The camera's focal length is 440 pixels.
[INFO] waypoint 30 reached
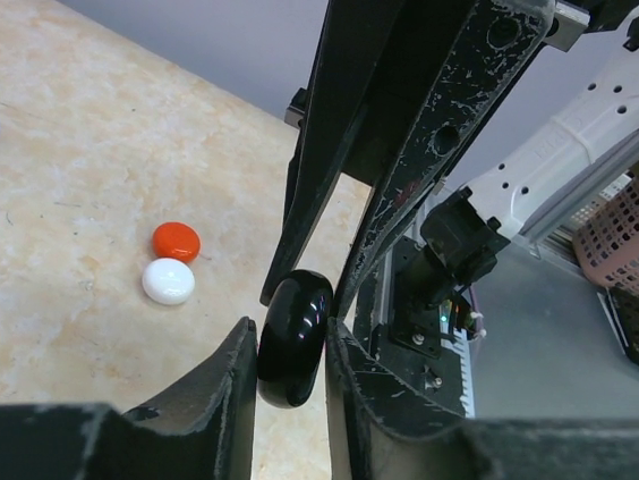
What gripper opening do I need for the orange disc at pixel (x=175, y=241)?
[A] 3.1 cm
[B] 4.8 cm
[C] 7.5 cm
[B] 4.8 cm
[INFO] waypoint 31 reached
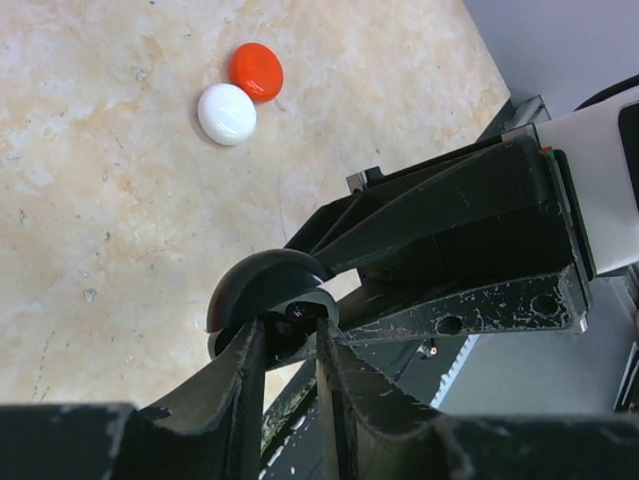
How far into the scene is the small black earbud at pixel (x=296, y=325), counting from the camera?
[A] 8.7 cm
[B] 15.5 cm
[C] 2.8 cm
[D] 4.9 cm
[B] 15.5 cm
